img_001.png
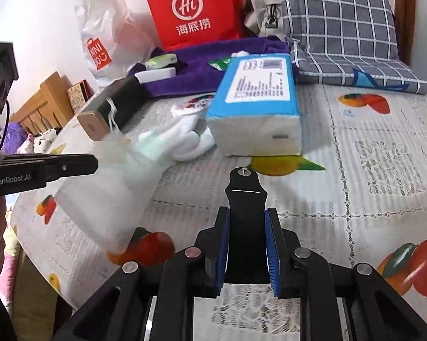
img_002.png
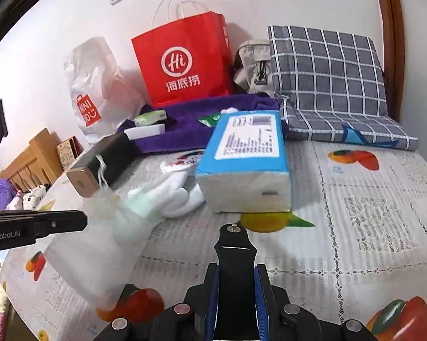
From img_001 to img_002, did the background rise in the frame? no
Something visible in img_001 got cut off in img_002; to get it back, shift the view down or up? down
